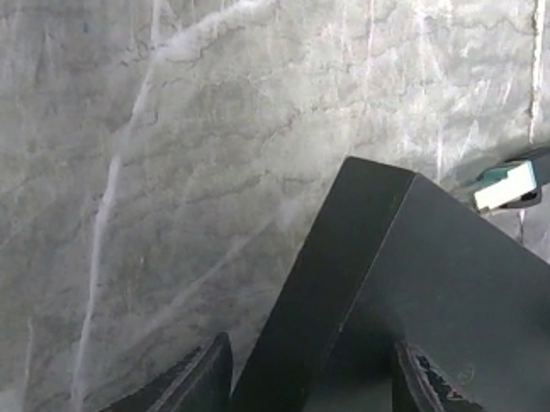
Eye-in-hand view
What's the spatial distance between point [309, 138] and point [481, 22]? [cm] 5.9
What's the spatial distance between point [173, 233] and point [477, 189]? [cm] 8.5
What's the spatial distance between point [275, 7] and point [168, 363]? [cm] 8.0
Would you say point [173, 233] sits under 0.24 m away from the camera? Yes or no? Yes.
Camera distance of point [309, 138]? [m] 0.154
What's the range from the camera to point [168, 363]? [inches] 5.8
